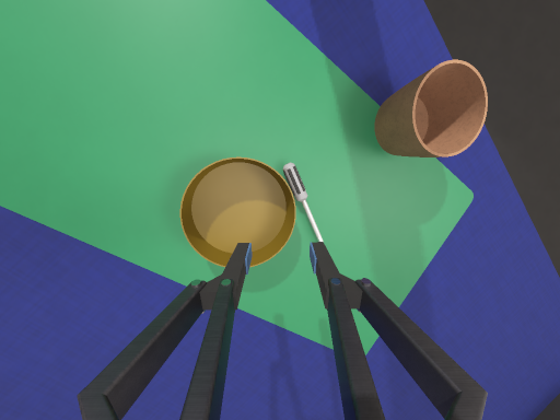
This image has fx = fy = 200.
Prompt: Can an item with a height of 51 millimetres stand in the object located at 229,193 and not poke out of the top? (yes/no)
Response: no

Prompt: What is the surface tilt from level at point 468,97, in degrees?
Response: around 87°

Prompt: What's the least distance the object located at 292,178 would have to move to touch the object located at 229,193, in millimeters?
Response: around 7 millimetres

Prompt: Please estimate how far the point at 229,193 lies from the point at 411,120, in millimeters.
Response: around 185 millimetres

